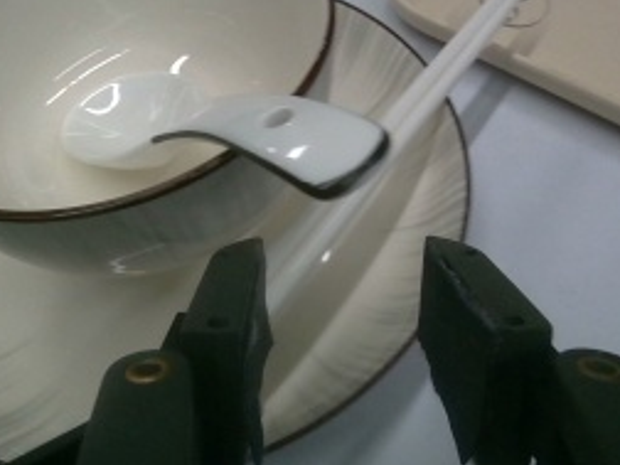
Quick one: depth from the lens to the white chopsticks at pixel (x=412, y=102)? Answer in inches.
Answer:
Maybe 6.9 inches.
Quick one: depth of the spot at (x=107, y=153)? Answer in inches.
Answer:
Maybe 6.4 inches.
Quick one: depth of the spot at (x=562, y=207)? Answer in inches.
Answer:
Maybe 7.3 inches.
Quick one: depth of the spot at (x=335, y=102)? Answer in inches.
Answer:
Maybe 7.8 inches.
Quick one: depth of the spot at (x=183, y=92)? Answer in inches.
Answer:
Maybe 6.7 inches.
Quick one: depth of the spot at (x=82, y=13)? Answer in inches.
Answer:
Maybe 6.6 inches.
